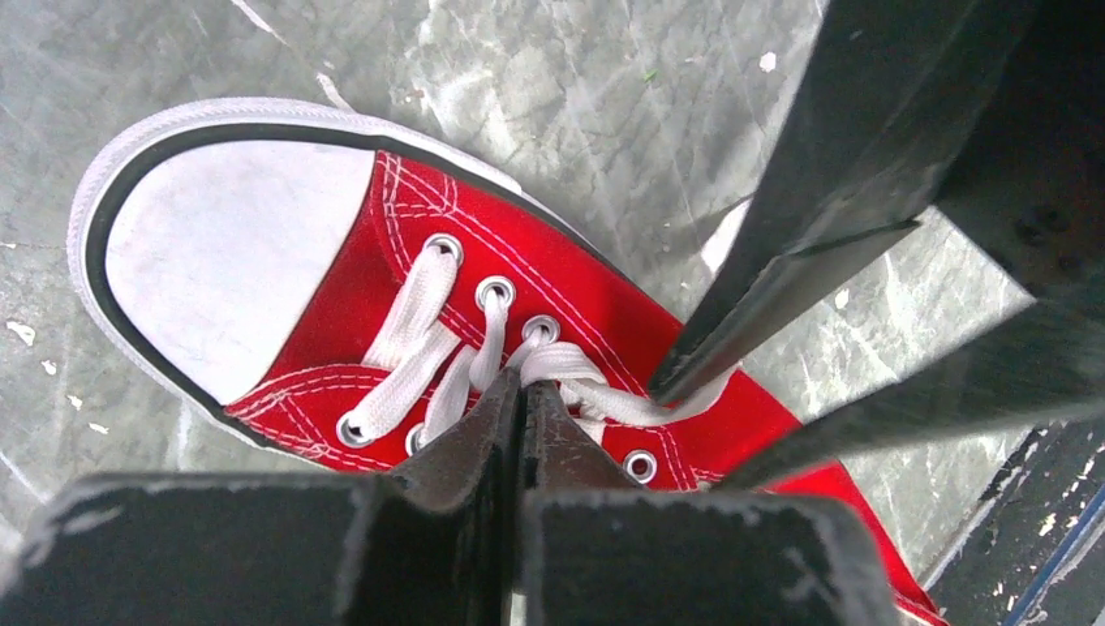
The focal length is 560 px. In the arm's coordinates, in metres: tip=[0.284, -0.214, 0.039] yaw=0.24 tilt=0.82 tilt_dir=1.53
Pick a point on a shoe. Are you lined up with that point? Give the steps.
Shoe: pixel (323, 270)
Where the gripper would land, going straight down: (501, 359)
Gap right in the picture: about -0.049 m
Gap up in the picture: about 0.030 m
Picture right, in the arm's axes = (cos(yaw), sin(yaw)) = (cos(0.24), sin(0.24)) = (0.971, 0.238)
Picture up, in the arm's axes = (-sin(yaw), cos(yaw)) = (-0.238, 0.971)
Move = gap right * picture right + gap up * picture up = -0.049 * (0.971, 0.238) + 0.030 * (-0.238, 0.971) = (-0.055, 0.017) m
Goal = tip + move = (0.284, -0.214) + (-0.055, 0.017) = (0.229, -0.197) m
Length of the move = sqrt((-0.055)^2 + 0.017^2) = 0.058 m
Lined up (within 0.02 m)? 0.058 >= 0.02, so no
